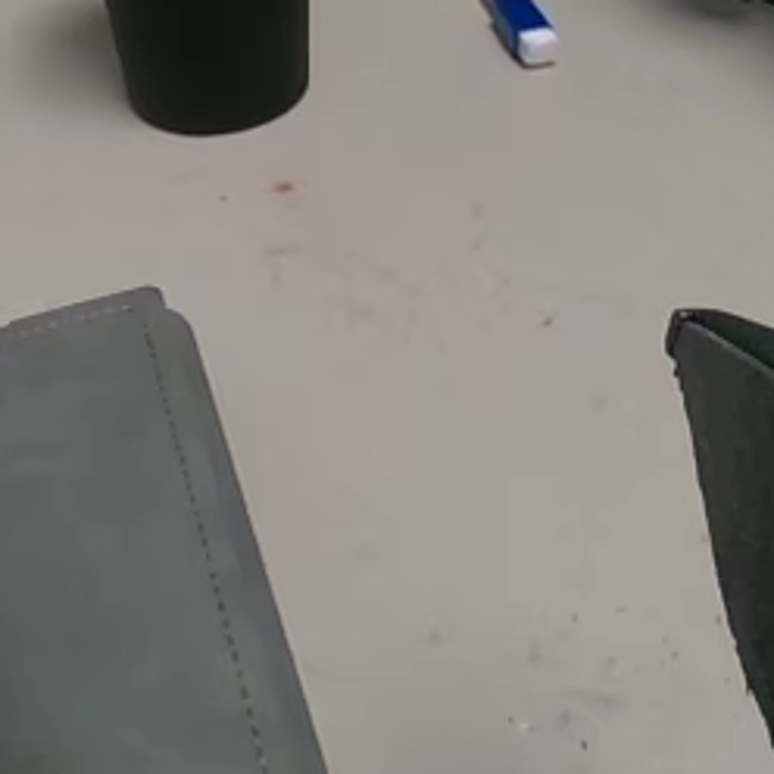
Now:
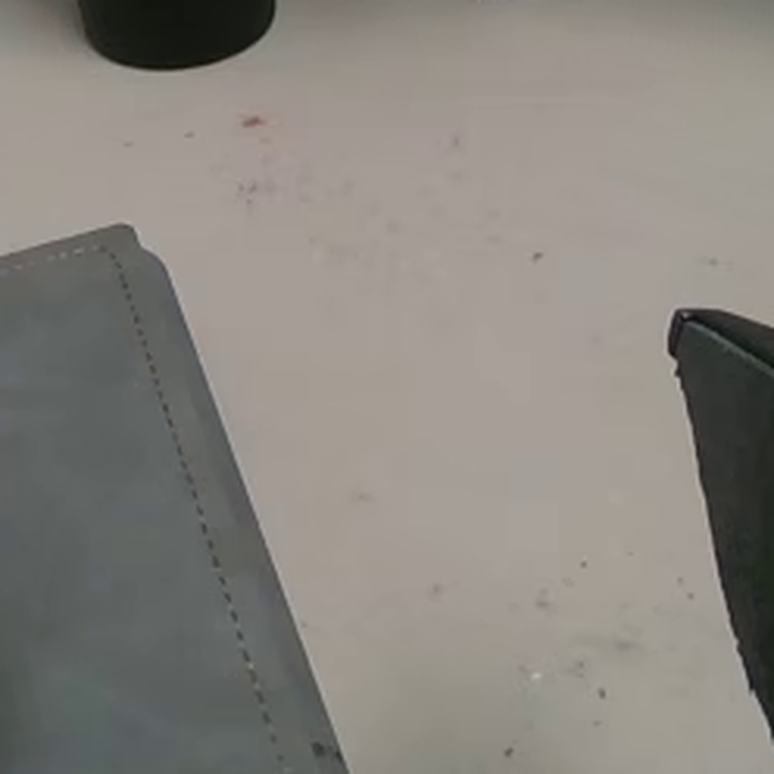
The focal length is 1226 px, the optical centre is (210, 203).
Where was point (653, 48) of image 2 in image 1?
[671, 121]
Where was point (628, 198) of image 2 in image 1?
[638, 268]
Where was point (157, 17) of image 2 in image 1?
[195, 86]
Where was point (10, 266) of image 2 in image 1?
[47, 323]
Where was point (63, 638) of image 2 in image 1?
[80, 671]
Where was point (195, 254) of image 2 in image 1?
[222, 313]
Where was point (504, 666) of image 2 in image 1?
[493, 713]
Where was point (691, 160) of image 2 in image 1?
[701, 232]
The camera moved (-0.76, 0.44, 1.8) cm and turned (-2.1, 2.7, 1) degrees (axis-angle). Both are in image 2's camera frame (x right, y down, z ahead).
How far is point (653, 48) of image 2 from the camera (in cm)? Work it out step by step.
Match in image 1: (671, 121)
Lens distortion: small
With the camera's turn undone = (671, 121) rotated by (2.1, -2.7, -1) degrees = (606, 70)
Disparity in x = 606 − 653 = -47 px
Pixels from centre = 606 − 210 = 396 px
Depth = (focal length × move right − pixels from centre × move ahead) ÷ disparity = (1226 × (-0.76) − 396 × 1.8) ÷ (-47) = (-931.76 − 712.8) ÷ (-47) = -1644.56 ÷ (-47) = 35.0 cm
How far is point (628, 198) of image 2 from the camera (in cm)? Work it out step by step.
Match in image 1: (638, 268)
Lens distortion: small
With the camera's turn undone = (638, 268) rotated by (2.1, -2.7, -1) degrees = (574, 216)
Disparity in x = 574 − 628 = -54 px
Pixels from centre = 574 − 210 = 364 px
Depth = (focal length × move right − pixels from centre × move ahead) ÷ disparity = (1226 × (-0.76) − 364 × 1.8) ÷ (-54) = (-931.76 − 655.2) ÷ (-54) = -1586.96 ÷ (-54) = 29.4 cm
